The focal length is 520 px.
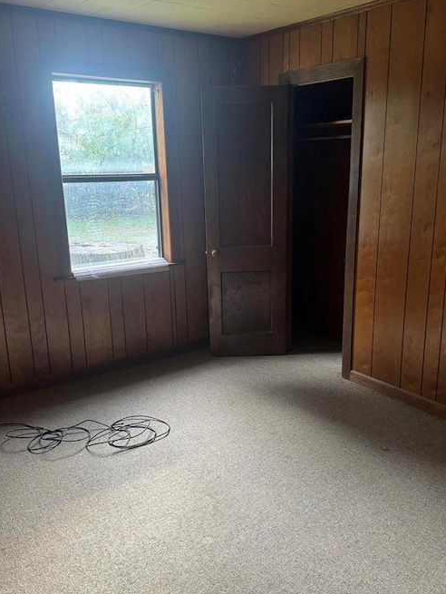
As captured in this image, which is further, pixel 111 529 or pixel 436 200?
pixel 436 200

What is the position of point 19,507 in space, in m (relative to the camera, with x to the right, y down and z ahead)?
(-0.97, 1.01, 2.52)

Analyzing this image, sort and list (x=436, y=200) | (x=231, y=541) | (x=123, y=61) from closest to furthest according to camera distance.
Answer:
(x=231, y=541), (x=436, y=200), (x=123, y=61)

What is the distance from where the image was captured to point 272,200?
417 centimetres

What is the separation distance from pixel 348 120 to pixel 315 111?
51 centimetres

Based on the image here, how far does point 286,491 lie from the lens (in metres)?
2.55

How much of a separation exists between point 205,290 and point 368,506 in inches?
101

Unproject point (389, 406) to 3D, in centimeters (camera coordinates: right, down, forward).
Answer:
(112, 74, 345)

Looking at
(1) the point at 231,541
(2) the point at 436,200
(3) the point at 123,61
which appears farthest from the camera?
(3) the point at 123,61

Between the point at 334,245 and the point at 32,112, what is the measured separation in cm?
266

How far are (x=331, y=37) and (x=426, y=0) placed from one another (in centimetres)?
78

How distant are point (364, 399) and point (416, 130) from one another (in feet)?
5.88

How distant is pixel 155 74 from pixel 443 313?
2.73 m

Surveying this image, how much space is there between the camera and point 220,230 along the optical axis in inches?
166

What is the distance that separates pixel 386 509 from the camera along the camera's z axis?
2.40 metres

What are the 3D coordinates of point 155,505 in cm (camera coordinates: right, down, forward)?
(-32, 100, 249)

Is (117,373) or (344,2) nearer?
(344,2)

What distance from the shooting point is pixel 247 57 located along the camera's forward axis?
174 inches

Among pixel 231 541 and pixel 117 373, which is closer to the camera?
pixel 231 541

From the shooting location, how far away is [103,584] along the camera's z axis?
2030 millimetres

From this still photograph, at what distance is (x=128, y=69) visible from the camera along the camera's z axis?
3883 mm

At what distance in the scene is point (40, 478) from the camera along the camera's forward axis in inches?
108

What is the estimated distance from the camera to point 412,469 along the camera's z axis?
2704mm
